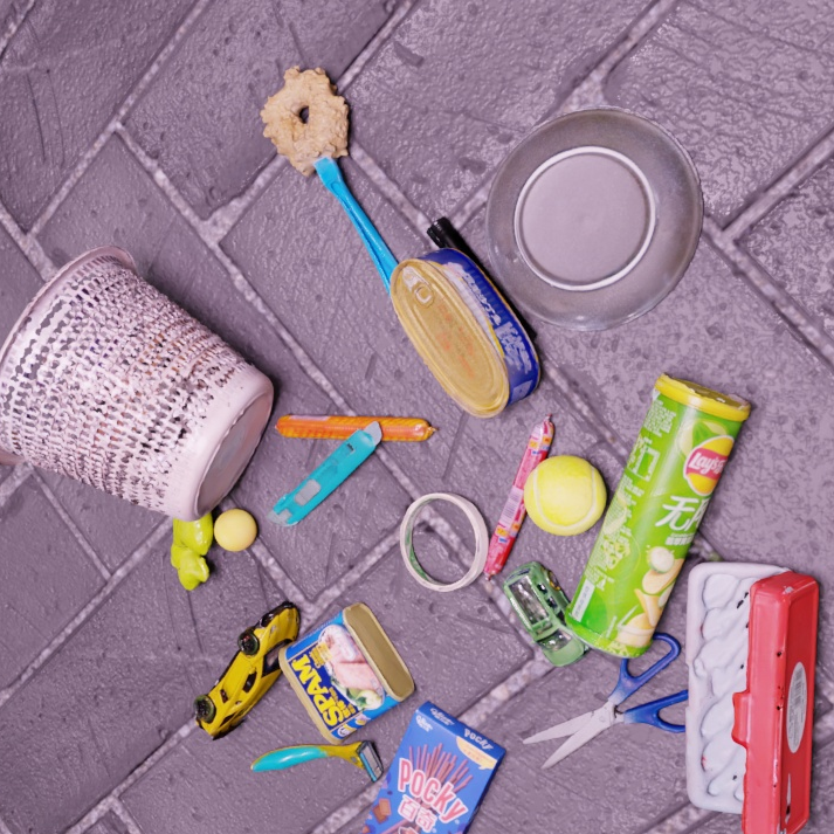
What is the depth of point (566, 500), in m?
0.834
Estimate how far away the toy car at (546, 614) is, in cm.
89.9
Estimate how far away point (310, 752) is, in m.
1.005
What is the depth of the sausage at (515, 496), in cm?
90.8
